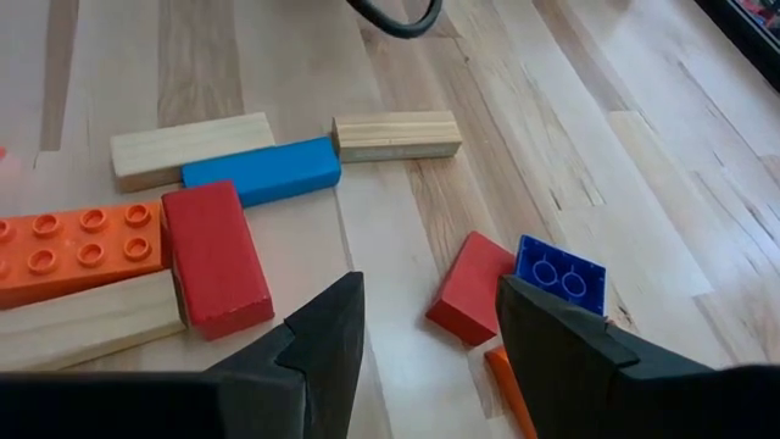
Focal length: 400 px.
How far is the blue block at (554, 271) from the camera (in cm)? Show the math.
Real size ~ 4.7 cm
Edges: (518, 255), (605, 293)
Apparent size = sqrt((605 - 518)**2 + (293 - 255)**2) = 95 px
Depth = focal length * real size / apparent size = 400 * 4.7 / 95 = 19.8 cm
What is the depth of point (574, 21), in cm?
36.6
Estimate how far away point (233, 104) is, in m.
0.235
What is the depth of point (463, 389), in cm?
18.3
